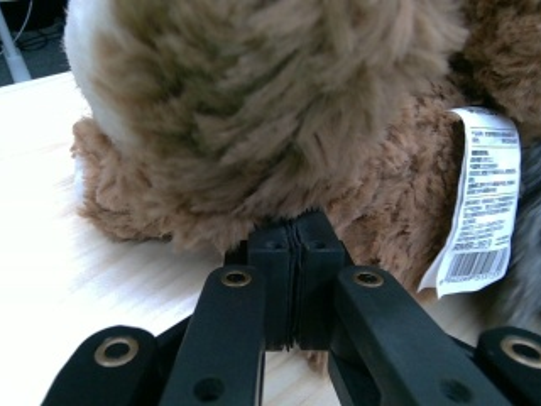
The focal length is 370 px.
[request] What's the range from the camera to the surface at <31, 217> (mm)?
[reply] Approx. 218 millimetres
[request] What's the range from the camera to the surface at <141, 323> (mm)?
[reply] Approx. 179 millimetres
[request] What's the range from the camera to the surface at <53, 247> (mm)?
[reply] Approx. 205 millimetres
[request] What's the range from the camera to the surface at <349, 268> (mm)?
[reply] Approx. 81 millimetres
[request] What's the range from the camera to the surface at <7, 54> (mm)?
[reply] Approx. 1546 millimetres
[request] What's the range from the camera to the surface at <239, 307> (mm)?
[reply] Approx. 66 millimetres
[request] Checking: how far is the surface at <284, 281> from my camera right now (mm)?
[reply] Approx. 84 millimetres
